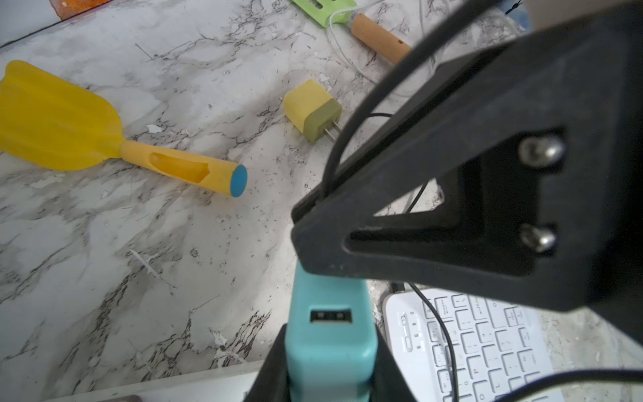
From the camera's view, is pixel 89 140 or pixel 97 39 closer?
pixel 89 140

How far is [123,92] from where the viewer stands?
0.702 ft

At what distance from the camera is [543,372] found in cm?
20.2

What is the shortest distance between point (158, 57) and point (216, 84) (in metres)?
0.065

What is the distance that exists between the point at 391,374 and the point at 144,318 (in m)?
0.181

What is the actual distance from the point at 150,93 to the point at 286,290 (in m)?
0.219

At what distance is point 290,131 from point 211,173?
9.3 centimetres

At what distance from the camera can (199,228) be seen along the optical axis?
189 mm

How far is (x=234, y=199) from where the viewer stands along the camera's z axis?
0.201 m

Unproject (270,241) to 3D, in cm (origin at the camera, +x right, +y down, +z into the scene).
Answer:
(-4.7, 3.0, 19.6)

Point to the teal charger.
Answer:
[328, 295]

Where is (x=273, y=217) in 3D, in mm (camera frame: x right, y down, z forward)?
(-45, 11, 203)

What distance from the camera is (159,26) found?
24.5cm

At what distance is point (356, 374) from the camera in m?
0.063

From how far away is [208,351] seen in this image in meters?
0.164

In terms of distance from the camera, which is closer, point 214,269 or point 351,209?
point 351,209

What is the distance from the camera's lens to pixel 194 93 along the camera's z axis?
22.7 cm

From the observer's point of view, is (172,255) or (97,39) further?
(97,39)
